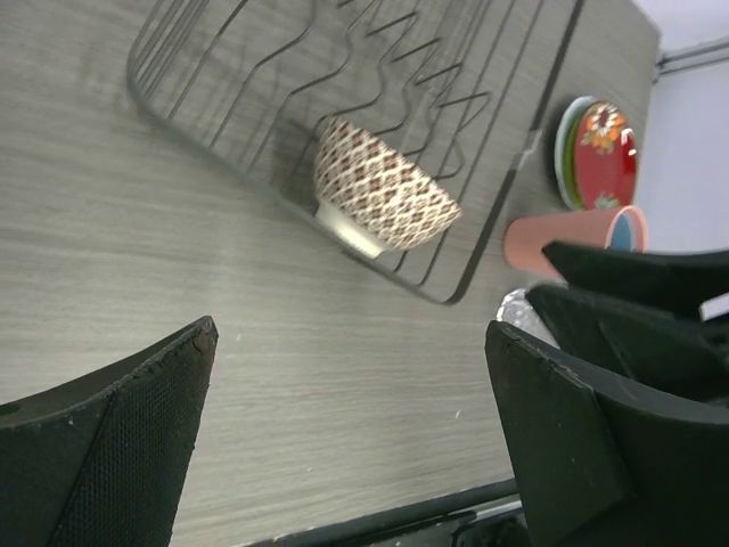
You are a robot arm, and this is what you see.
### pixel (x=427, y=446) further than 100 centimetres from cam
no

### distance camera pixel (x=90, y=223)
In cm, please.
28.0 centimetres or so.

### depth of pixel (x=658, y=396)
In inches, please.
3.3 inches or so.

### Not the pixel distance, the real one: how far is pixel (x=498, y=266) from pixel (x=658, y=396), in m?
Roughly 0.455 metres in a straight line.

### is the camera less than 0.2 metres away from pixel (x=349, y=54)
no

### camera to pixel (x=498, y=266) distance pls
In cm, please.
Close to 52.7 centimetres.

